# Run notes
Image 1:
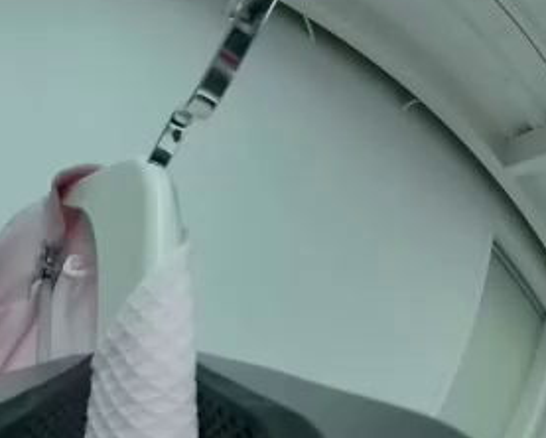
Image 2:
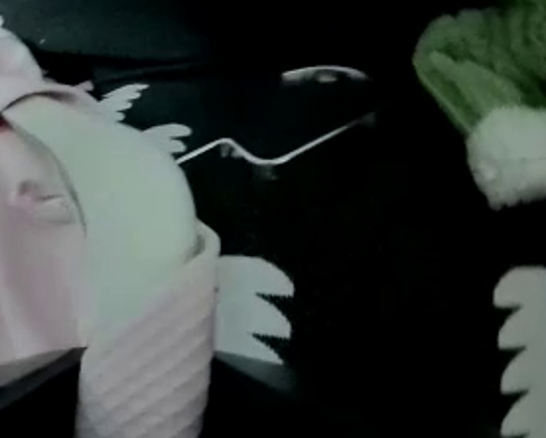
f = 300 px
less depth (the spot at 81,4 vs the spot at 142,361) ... the spot at 142,361
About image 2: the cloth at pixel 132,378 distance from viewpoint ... 0.08 metres
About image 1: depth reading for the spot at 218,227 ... 1.30 metres
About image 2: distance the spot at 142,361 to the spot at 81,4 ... 0.25 metres
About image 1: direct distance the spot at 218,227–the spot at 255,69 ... 0.93 metres
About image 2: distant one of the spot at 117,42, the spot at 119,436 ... the spot at 117,42
